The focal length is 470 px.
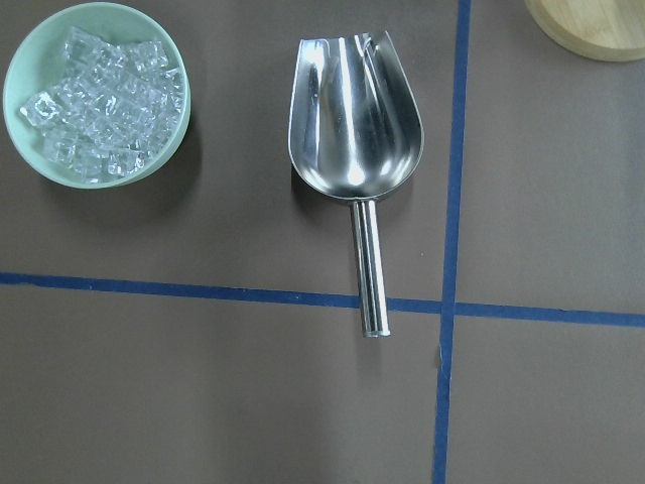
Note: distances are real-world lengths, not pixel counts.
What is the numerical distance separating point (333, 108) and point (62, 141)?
203 mm

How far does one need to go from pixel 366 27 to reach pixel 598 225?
244 mm

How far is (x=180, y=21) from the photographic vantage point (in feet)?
1.284

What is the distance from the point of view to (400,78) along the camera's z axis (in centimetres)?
35.0

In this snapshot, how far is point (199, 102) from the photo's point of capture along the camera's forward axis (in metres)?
0.387

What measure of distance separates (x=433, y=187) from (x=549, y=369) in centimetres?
16.8

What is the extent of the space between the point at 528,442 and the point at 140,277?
33.2 centimetres

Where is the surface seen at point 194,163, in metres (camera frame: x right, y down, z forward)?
(-0.107, -0.063, 0.383)

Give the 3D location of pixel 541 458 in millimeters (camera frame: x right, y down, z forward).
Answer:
(168, 167, 357)

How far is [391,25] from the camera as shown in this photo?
383mm

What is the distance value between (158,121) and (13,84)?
10.7 cm

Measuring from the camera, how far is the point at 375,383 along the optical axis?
1.202 ft

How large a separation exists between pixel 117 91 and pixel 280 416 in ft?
0.920

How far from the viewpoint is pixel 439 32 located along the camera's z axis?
15.00 inches

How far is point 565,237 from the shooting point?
0.366 meters

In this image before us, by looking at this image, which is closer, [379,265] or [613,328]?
[379,265]

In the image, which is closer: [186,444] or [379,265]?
[379,265]

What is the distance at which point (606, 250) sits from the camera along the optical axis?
364 mm

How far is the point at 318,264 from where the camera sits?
14.73 inches

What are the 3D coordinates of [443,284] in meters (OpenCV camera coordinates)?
(0.095, 0.035, 0.369)

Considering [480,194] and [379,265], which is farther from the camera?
[480,194]
